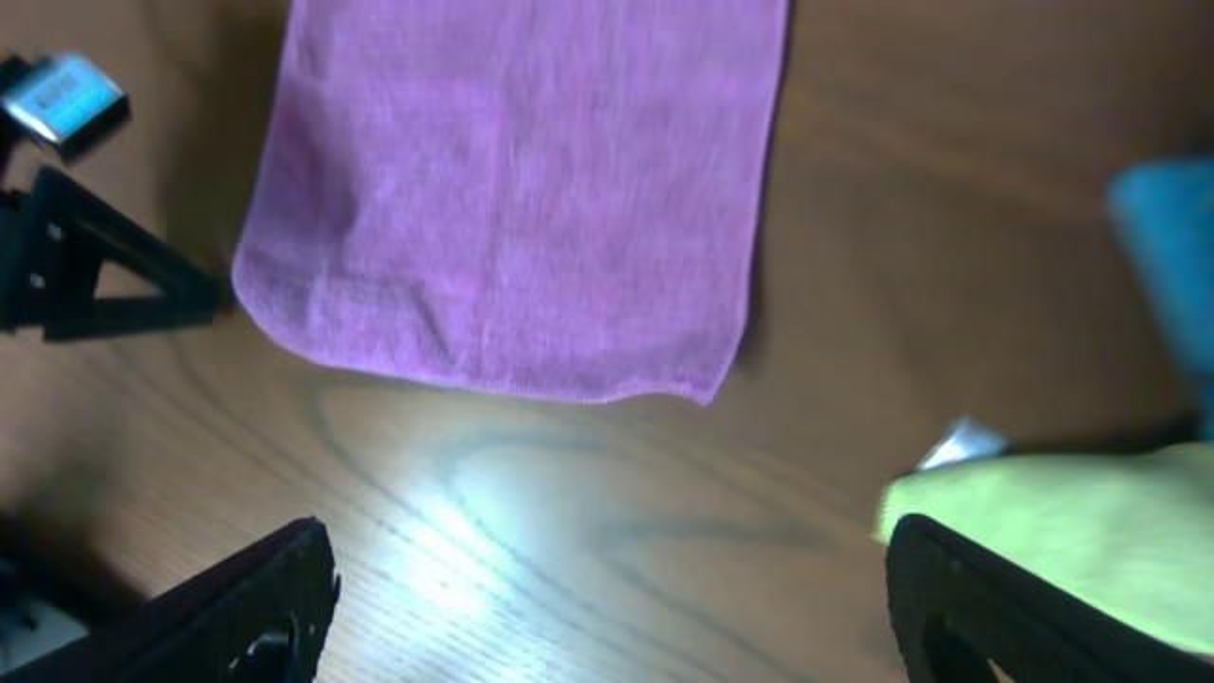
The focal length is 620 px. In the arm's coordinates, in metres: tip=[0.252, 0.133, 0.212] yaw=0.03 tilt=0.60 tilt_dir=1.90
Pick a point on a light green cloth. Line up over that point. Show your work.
Light green cloth: at (1097, 520)
Where the gripper would land: (691, 471)
Offset right in the image: about 0.165 m
Offset up in the image: about -0.015 m
Image right, in the arm's axes = (cos(yaw), sin(yaw)) = (cos(0.03), sin(0.03)) = (1.000, 0.030)
Image up, in the arm's axes = (-sin(yaw), cos(yaw)) = (-0.030, 1.000)
Move = offset right * image right + offset up * image up = 0.165 * (1.000, 0.030) + (-0.015) * (-0.030, 1.000) = (0.165, -0.010) m
New position = tip + move = (0.252, 0.133) + (0.165, -0.010) = (0.417, 0.123) m
Length of the move = sqrt(0.165^2 + (-0.010)^2) = 0.165 m
Already lined up (within 0.02 m)? 0.165 >= 0.02, so no
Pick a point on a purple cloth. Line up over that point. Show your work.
Purple cloth: at (499, 239)
Where the gripper would land: (691, 471)
Offset right in the image: about -0.102 m
Offset up in the image: about 0.125 m
Image right, in the arm's axes = (cos(yaw), sin(yaw)) = (cos(0.03), sin(0.03)) = (1.000, 0.030)
Image up, in the arm's axes = (-sin(yaw), cos(yaw)) = (-0.030, 1.000)
Move = offset right * image right + offset up * image up = -0.102 * (1.000, 0.030) + 0.125 * (-0.030, 1.000) = (-0.106, 0.122) m
New position = tip + move = (0.252, 0.133) + (-0.106, 0.122) = (0.146, 0.255) m
Length of the move = sqrt((-0.106)^2 + 0.122^2) = 0.162 m
Already lined up (within 0.02 m)? 0.162 >= 0.02, so no
